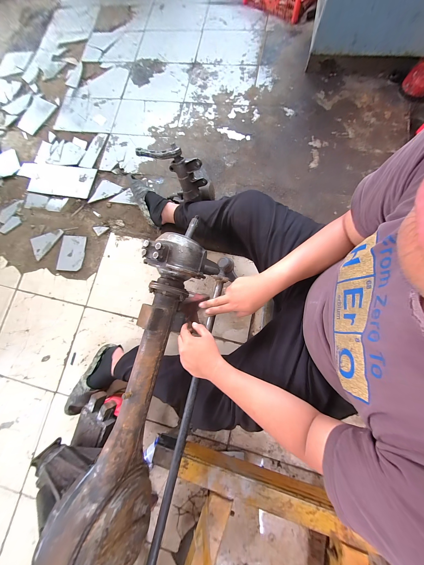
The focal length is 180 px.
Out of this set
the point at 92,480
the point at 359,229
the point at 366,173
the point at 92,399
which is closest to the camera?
the point at 359,229

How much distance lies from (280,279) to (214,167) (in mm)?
796

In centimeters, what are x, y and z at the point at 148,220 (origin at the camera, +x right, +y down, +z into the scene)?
(-29.3, -28.5, 84.2)

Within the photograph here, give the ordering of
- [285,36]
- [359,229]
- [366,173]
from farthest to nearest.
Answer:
1. [285,36]
2. [366,173]
3. [359,229]

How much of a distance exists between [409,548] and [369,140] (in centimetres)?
125.2

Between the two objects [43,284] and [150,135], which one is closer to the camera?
[43,284]

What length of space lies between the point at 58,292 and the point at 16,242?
1.154 feet

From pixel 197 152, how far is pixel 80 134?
67.5 centimetres

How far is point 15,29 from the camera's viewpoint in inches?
43.08

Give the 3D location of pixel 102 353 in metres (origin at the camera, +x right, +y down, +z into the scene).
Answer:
(-0.457, 0.294, 0.760)

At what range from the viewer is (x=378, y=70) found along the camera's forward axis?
833mm

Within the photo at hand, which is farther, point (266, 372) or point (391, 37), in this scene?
point (391, 37)

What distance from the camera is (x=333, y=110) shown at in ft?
2.876

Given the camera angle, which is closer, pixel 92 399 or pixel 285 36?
pixel 92 399

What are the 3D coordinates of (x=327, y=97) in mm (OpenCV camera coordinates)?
(559, -895, 879)

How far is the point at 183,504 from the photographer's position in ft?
2.277

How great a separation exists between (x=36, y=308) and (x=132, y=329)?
0.468 m

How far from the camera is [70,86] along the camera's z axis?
3.472 feet

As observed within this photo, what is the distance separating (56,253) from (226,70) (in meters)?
1.350

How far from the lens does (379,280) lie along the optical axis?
0.832 feet

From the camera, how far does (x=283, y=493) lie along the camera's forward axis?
54.5cm

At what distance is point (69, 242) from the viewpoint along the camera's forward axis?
0.915m

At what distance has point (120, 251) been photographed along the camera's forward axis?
0.912 metres
